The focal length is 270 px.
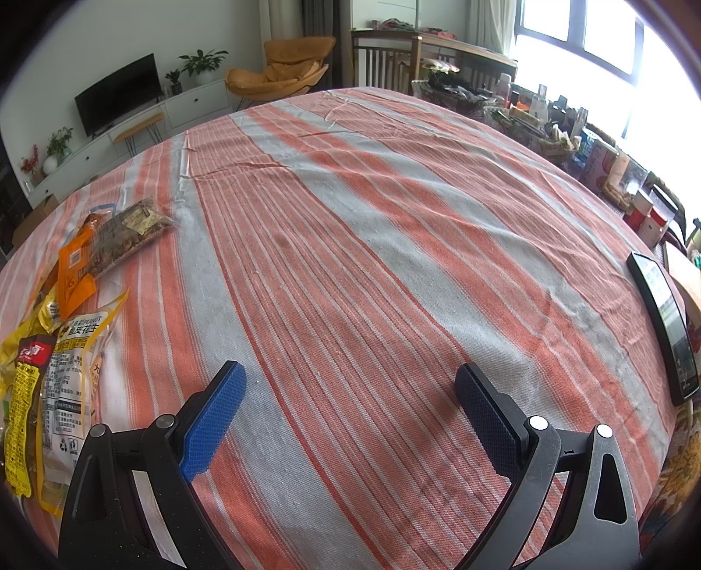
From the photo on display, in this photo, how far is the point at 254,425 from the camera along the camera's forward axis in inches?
3.92

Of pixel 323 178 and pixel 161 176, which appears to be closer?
pixel 323 178

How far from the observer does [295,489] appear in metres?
0.084

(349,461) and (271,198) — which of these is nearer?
(349,461)

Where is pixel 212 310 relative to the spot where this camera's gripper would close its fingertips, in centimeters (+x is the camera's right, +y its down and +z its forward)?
(-7.5, -2.6, 0.6)

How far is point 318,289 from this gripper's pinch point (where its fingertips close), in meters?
0.043

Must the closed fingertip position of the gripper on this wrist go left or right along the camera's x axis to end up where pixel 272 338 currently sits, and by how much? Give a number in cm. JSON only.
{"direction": "left", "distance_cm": 3.7}

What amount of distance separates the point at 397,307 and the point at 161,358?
0.420 ft

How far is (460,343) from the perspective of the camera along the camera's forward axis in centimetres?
12.0

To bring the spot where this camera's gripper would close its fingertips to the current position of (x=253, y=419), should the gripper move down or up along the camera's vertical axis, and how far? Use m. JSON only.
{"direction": "down", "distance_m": 0.018}

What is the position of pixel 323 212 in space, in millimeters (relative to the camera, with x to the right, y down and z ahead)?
(-16, -54, 181)

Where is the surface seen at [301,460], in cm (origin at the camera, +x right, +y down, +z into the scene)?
(-1.8, 6.7, 9.2)

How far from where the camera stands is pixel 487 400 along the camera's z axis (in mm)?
78

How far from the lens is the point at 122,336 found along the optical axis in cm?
12.3

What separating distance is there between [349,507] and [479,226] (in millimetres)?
183

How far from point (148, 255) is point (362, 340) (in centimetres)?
17.0

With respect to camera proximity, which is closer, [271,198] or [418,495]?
[418,495]

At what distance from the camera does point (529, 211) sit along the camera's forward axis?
187 mm

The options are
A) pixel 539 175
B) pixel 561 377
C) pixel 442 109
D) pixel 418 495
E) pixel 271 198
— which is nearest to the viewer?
pixel 418 495

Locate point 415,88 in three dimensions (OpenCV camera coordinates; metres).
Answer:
(0.193, -0.571, 0.591)

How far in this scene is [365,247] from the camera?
15.9 centimetres

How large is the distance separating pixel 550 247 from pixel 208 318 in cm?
23.5

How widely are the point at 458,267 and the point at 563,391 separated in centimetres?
9.5

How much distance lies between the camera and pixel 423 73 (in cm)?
126.5

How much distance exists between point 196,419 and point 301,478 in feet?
0.157

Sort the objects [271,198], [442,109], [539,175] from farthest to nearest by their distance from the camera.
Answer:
[442,109]
[539,175]
[271,198]

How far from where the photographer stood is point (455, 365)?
0.374ft
